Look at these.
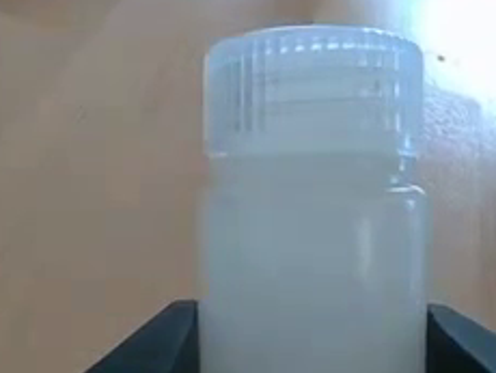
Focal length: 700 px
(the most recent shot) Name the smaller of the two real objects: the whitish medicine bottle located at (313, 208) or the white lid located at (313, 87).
The white lid

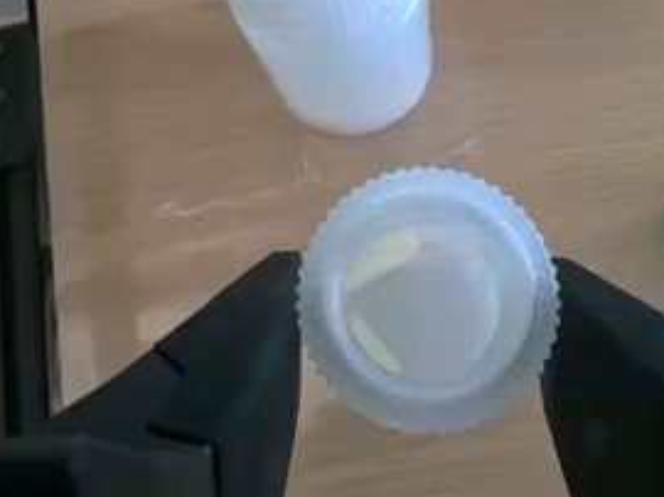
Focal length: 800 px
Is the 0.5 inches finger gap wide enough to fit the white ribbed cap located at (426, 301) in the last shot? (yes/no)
No

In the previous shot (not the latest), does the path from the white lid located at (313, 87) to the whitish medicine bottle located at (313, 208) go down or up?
Down

